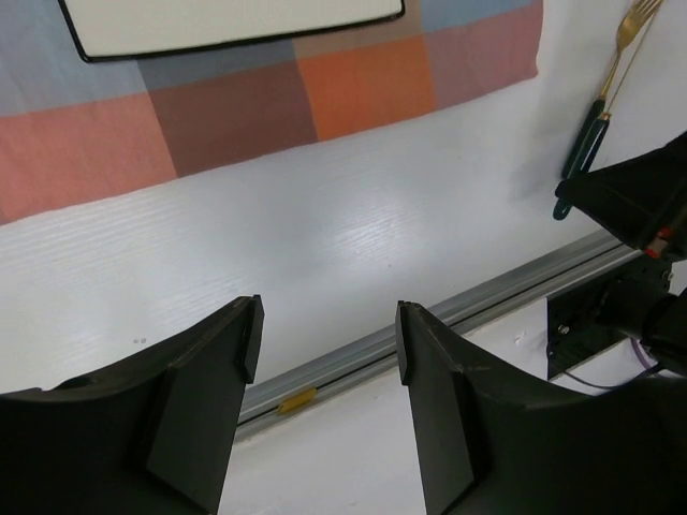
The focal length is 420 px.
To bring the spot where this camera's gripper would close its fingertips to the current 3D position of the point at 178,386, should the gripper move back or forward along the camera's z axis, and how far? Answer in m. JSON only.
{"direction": "back", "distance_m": 0.066}

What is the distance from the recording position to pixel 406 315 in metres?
0.142

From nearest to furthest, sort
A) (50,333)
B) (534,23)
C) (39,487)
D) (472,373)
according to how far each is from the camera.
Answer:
1. (39,487)
2. (472,373)
3. (50,333)
4. (534,23)

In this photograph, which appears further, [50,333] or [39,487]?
[50,333]

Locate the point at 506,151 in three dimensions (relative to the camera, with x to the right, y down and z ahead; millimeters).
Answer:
(154, -104, 398)

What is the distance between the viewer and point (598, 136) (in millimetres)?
415

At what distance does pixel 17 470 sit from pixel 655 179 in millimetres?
341

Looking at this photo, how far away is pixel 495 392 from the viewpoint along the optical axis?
70 millimetres

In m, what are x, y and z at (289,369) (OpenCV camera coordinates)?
(-0.050, 0.100, 0.388)

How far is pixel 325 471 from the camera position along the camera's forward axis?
438 millimetres

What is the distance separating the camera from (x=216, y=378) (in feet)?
0.351

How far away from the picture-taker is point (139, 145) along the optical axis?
0.281 m

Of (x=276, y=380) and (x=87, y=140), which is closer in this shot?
(x=87, y=140)

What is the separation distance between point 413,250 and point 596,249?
250mm

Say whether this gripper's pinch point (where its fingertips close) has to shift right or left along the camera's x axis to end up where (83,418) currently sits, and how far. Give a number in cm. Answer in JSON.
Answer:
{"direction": "left", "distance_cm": 2.8}

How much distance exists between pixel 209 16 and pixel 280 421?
0.338m

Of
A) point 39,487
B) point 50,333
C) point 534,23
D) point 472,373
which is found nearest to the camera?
point 39,487

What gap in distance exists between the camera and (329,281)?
373 millimetres

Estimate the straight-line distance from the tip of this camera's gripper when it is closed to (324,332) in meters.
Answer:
0.244

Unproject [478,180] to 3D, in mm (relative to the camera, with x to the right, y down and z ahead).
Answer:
(127, -76, 396)

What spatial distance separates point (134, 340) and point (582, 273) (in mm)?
470

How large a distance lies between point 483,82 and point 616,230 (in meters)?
0.160

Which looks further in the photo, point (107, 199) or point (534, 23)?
point (534, 23)

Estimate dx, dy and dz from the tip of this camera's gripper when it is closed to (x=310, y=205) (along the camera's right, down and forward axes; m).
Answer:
(-0.021, -0.062, 0.194)

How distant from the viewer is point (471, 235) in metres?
0.415

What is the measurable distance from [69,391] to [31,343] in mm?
297

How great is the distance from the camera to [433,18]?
32.3 cm
